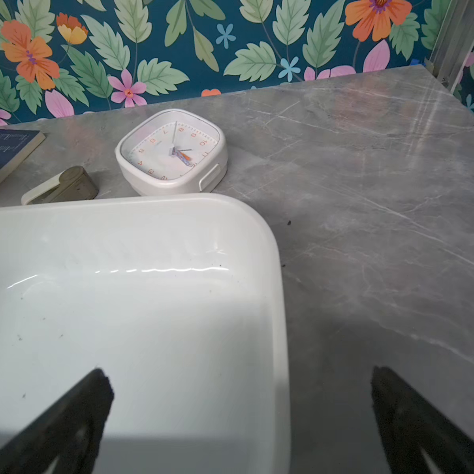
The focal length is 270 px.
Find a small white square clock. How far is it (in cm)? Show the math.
Location: (172, 150)
Endpoints: (116, 155), (226, 147)
Span in pixels = √((226 − 116)² + (155 − 147)²) = 110 px
True span ≈ 10.3 cm
Distance from the camera = focal length × true span / span in pixels = 270 × 10.3 / 110 = 25.3 cm
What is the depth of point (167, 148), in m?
0.254
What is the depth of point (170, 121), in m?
0.277
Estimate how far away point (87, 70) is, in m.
0.401
